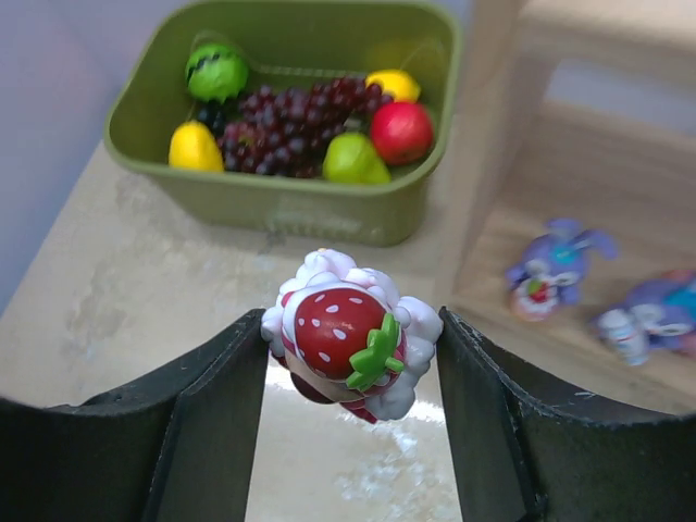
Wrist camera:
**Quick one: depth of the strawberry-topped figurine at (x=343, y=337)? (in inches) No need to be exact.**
Approx. 4 inches

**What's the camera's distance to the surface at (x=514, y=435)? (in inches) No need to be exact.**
Approx. 3 inches

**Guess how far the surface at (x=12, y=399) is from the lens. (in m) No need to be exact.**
Approx. 0.53 meters

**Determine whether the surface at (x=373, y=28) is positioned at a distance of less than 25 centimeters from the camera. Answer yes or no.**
No

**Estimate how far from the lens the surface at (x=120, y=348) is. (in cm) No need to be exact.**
Approx. 54 centimeters

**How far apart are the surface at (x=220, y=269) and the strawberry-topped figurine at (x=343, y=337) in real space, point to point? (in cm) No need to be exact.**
Approx. 49 centimeters

